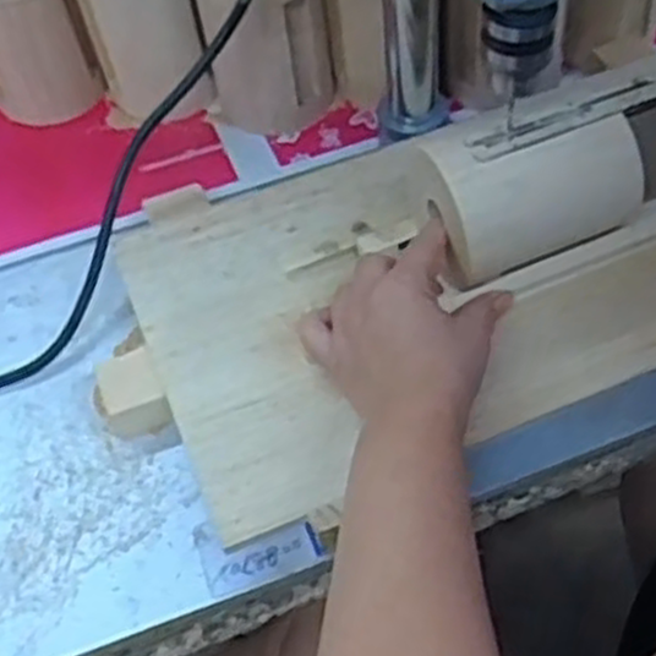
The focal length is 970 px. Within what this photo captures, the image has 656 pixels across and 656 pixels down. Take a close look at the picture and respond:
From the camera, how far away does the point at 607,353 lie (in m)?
0.50

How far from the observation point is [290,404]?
501 mm

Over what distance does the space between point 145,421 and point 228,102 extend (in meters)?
0.23

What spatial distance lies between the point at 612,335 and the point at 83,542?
296mm

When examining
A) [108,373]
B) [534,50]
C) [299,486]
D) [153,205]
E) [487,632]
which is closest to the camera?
[487,632]

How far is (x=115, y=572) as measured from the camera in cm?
48.8

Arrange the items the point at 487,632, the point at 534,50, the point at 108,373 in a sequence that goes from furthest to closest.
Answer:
the point at 108,373
the point at 534,50
the point at 487,632

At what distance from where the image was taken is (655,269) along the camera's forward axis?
529 millimetres

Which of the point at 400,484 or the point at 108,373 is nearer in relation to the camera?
the point at 400,484

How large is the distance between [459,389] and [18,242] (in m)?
0.34

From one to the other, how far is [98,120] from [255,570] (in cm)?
35.5

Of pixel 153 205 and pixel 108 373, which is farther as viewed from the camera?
pixel 153 205

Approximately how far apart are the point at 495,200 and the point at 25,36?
327 millimetres

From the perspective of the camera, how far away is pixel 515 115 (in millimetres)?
481

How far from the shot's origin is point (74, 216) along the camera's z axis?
63.9 cm

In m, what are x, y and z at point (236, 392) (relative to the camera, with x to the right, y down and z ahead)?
(-0.047, 0.034, 0.509)

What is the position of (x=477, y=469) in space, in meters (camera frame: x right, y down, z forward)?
(0.078, 0.073, 0.493)

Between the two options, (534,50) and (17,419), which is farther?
(17,419)

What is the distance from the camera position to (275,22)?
596mm

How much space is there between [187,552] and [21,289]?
21.1 centimetres

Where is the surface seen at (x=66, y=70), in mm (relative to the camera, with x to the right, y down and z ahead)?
(-171, -169, 661)

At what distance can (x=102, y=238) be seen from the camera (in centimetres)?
59.2

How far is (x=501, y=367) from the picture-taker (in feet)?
1.63
